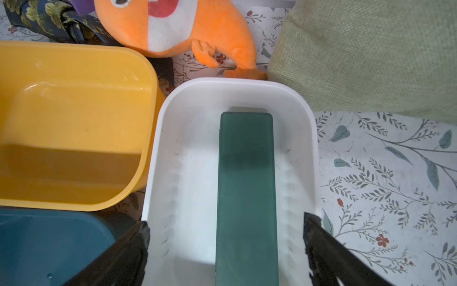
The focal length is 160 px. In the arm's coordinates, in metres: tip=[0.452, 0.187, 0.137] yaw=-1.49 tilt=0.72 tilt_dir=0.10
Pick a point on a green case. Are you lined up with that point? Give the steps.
Green case: pixel (247, 186)
Where the gripper would land if lowered straight down: (228, 210)
Offset right in the picture ≈ 0.021 m
Offset up in the picture ≈ 0.024 m
Picture right, in the arm's axes = (cos(yaw), sin(yaw)) = (cos(-1.49), sin(-1.49)) = (0.081, -0.997)
Picture up, in the arm's axes = (-sin(yaw), cos(yaw)) = (0.997, 0.081)
Move = offset right × picture right + offset up × picture up = 0.021 × (0.081, -0.997) + 0.024 × (0.997, 0.081) = (0.026, -0.019) m
Target = tip + move = (0.452, 0.187) + (0.026, -0.019) = (0.478, 0.168) m
Length of the move = √(0.026² + (-0.019)²) = 0.032 m
Lined up (within 0.02 m)? 0.032 ≥ 0.02, so no
